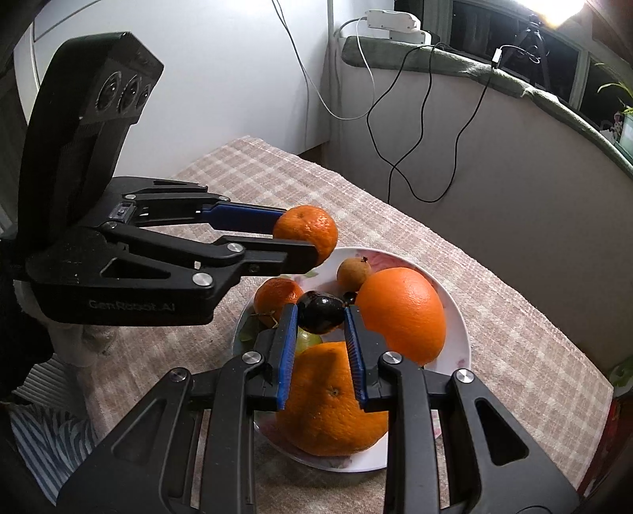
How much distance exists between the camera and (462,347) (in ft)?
0.496

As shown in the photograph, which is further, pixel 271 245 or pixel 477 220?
pixel 477 220

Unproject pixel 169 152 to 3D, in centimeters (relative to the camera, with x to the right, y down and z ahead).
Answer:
(-28.2, -18.4, 37.2)

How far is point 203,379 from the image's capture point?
7.0 cm

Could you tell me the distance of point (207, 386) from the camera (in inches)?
2.65

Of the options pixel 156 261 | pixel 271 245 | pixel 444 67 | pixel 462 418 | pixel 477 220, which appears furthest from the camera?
pixel 477 220

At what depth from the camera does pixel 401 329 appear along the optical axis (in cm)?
13.6

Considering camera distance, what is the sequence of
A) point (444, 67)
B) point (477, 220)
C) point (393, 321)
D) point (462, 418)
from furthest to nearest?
point (477, 220), point (444, 67), point (393, 321), point (462, 418)

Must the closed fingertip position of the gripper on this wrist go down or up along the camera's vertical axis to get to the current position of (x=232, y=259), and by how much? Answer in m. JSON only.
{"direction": "up", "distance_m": 0.032}

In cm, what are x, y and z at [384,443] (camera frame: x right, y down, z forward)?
(4.4, 12.8, 11.8)

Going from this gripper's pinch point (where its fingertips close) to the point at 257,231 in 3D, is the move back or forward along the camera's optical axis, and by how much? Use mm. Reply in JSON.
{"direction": "forward", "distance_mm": 26}

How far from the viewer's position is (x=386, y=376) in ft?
0.239

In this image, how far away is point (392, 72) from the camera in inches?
15.75

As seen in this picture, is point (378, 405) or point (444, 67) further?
point (444, 67)

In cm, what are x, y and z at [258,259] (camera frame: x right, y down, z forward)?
(-2.7, 0.4, 10.8)

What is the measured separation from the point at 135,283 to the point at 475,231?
618mm

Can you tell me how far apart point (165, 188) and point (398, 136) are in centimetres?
51.3

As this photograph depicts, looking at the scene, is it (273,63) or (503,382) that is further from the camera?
(273,63)

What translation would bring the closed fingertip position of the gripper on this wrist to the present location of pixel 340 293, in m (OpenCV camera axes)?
(0.017, 0.001, 0.074)

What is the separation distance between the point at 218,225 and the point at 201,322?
82 millimetres

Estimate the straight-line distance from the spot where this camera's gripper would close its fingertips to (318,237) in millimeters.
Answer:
44

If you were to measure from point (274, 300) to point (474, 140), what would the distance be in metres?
0.472

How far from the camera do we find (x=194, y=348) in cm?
18.7

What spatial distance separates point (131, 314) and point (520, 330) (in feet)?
1.002

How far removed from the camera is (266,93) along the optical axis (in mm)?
449

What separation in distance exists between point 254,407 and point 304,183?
11.91 inches

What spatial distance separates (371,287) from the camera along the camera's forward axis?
16.3 centimetres
